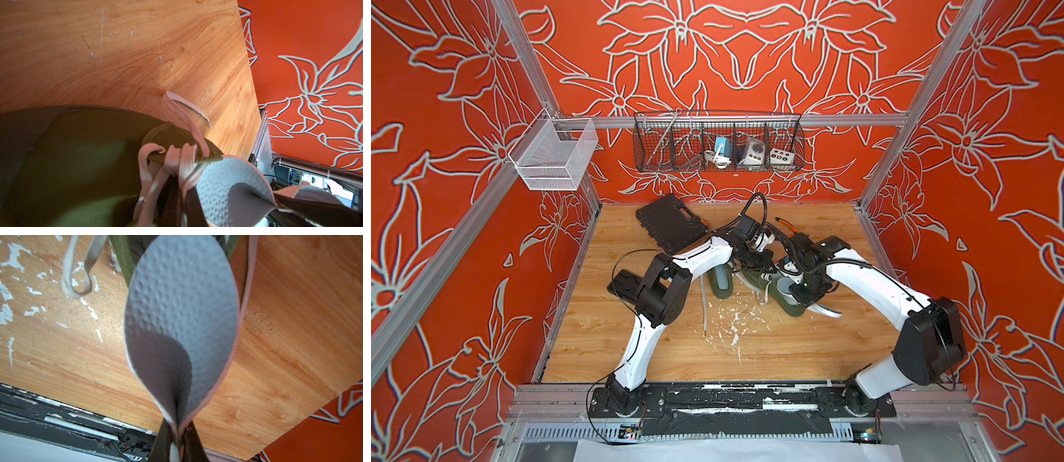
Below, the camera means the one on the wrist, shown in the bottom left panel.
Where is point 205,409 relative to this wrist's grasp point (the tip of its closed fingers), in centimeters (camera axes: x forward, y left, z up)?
(15.5, -5.3, -6.6)

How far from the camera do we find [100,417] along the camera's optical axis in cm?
25.0

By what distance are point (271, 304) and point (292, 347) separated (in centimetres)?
8.5

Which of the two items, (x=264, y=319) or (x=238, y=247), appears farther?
(x=264, y=319)

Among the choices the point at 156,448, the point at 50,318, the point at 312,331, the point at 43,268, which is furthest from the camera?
the point at 312,331

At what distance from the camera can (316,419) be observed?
32.0 cm

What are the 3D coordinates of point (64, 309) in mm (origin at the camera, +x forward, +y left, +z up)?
(158, 140, 42)

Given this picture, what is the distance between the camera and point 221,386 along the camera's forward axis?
226mm

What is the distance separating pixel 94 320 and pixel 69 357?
72mm

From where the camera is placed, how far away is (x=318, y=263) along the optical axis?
151 mm

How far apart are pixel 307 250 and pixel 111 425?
400 millimetres

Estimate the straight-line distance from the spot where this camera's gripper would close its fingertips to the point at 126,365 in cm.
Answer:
13.1

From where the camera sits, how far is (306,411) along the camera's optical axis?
269 millimetres

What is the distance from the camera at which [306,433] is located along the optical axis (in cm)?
32.5

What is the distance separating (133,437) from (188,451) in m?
0.275

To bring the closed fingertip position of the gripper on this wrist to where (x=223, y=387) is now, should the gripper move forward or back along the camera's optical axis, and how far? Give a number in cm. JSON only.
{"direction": "forward", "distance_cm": 13.2}

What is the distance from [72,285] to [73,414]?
22.2 centimetres

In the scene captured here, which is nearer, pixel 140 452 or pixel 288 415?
pixel 288 415

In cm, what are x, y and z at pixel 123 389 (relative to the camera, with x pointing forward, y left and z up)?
(21.8, 9.4, -6.9)

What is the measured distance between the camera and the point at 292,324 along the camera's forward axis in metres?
0.182

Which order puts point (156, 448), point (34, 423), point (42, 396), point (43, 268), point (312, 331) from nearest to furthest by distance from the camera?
1. point (156, 448)
2. point (43, 268)
3. point (312, 331)
4. point (42, 396)
5. point (34, 423)

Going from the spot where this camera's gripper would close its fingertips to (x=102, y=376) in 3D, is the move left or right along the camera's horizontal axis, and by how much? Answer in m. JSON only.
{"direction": "left", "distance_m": 0.120}

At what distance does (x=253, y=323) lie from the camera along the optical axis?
17.9 centimetres

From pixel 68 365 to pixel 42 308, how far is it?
8.0 centimetres

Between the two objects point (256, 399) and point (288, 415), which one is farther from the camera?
point (288, 415)

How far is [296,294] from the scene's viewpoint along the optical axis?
0.165 meters

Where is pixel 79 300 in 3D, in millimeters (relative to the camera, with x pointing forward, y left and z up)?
(155, 119, 51)
